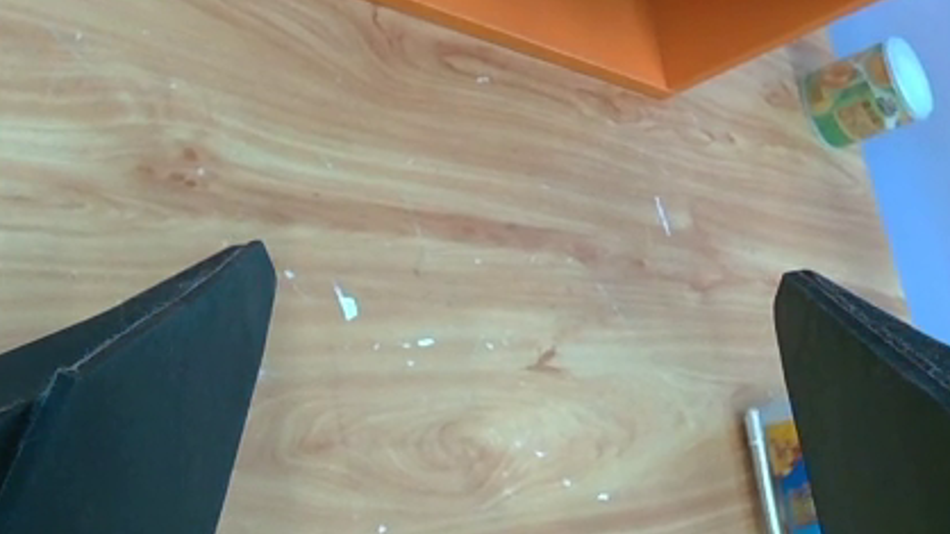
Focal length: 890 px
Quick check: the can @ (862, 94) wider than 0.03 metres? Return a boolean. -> True
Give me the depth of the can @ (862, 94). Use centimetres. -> 75.8 centimetres.
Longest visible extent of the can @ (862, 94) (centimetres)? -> 10.6 centimetres.
